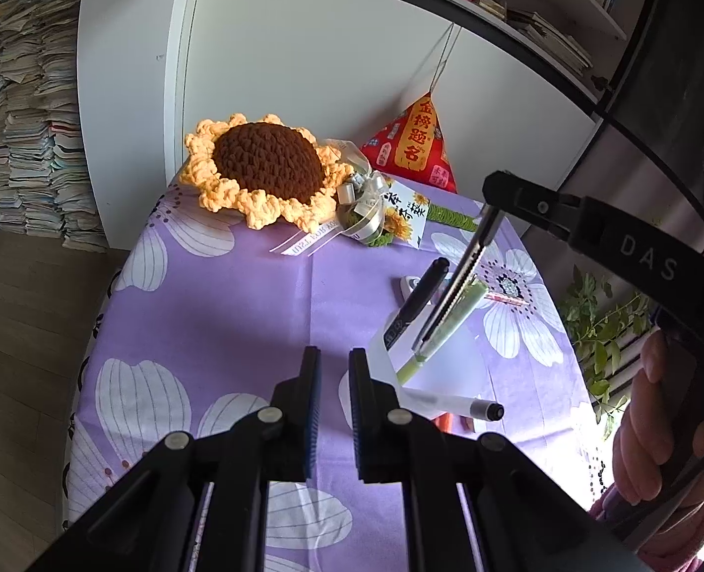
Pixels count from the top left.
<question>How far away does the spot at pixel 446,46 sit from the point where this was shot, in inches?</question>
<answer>18.2 inches</answer>
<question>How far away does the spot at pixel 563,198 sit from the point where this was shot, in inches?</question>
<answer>3.8 inches</answer>
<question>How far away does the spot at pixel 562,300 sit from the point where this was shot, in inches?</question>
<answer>23.4 inches</answer>
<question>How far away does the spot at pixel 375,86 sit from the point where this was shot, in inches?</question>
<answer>21.1 inches</answer>
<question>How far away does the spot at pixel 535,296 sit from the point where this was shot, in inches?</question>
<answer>16.7 inches</answer>
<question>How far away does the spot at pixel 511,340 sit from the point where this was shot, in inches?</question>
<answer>13.6 inches</answer>
